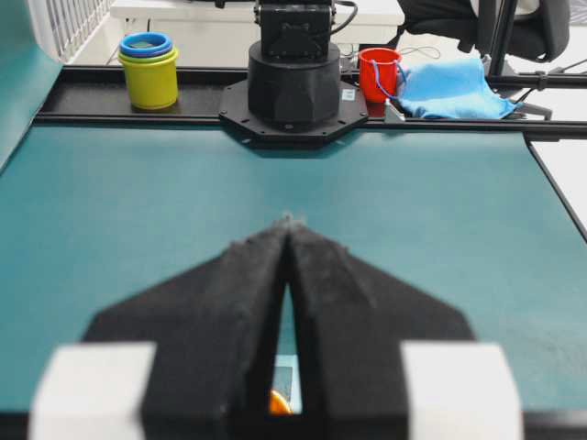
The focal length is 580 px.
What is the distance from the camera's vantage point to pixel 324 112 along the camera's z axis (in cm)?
73.1

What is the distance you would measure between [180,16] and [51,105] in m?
0.690

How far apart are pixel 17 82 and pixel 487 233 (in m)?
0.623

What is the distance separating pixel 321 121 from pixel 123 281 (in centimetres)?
34.3

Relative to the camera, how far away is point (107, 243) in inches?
22.11

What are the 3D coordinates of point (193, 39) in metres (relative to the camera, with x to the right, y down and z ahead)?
(-0.225, -0.446, 1.469)

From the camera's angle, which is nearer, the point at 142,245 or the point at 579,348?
the point at 579,348

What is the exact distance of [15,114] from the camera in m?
0.754

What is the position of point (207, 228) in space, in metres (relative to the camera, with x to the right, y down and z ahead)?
(-0.075, 0.012, 0.582)

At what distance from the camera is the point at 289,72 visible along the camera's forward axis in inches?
26.86

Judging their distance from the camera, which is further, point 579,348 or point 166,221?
point 166,221

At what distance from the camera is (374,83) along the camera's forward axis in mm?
824

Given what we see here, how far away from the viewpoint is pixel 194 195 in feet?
2.100

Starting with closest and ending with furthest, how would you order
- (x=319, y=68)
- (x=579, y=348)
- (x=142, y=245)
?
(x=579, y=348) < (x=142, y=245) < (x=319, y=68)

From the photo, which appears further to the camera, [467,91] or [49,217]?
[467,91]

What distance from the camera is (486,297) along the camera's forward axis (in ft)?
1.632

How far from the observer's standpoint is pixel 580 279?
52.2 cm

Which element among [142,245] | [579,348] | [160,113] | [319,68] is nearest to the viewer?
[579,348]

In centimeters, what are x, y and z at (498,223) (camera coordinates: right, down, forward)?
(22.1, 0.7, 59.8)

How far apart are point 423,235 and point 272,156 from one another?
0.753 ft

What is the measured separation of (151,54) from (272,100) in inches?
7.53

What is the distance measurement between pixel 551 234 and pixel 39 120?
0.659 metres

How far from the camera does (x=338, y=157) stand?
72.1 cm
